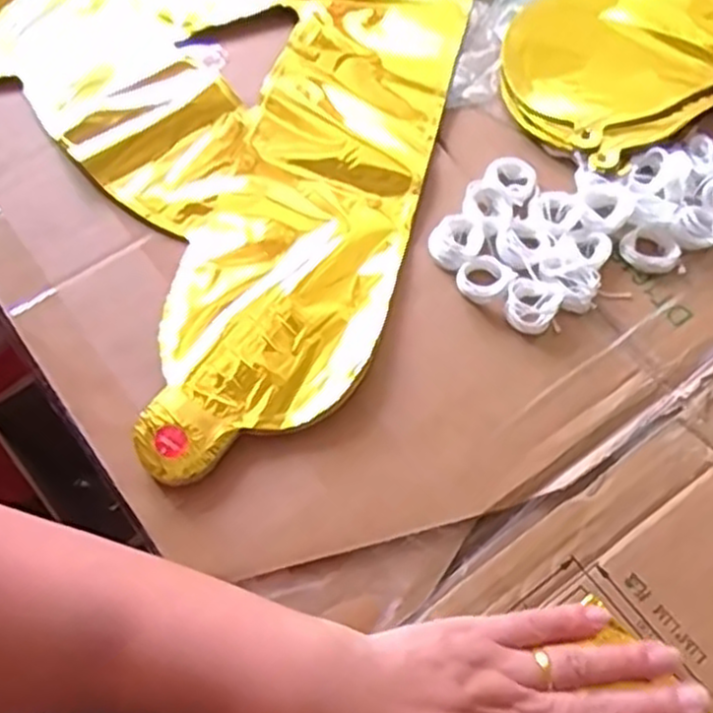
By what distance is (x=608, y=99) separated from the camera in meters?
0.47

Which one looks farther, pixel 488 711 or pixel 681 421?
pixel 681 421

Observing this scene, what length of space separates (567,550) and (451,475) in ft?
0.21

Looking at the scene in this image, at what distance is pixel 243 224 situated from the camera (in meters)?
0.44

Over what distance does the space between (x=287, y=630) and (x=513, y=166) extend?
28.8 cm

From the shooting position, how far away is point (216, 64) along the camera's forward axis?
506 millimetres

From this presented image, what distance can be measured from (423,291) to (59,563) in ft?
0.74

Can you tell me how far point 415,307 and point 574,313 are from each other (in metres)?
0.08

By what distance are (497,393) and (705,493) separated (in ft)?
0.36

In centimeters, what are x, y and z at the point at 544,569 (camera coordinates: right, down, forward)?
(8.7, 9.9, 35.4)

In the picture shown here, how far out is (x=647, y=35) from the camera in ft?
1.62

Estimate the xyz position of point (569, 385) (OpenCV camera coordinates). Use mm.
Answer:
(108, 16, 396)

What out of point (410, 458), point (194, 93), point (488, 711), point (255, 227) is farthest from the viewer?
point (194, 93)

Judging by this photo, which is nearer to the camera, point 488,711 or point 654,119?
point 488,711

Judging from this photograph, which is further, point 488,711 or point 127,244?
point 127,244

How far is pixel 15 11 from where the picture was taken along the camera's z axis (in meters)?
0.53

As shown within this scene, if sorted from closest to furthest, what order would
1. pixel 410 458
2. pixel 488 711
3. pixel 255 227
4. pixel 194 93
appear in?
pixel 488 711, pixel 410 458, pixel 255 227, pixel 194 93

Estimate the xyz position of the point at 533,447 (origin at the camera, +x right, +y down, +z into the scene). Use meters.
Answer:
(0.087, 0.045, 0.380)

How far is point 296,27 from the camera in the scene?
19.52 inches

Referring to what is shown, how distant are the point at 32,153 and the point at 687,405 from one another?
384 millimetres

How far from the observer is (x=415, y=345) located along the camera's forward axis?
403 mm

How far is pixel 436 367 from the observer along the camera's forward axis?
0.40 metres

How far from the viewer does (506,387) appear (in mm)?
395
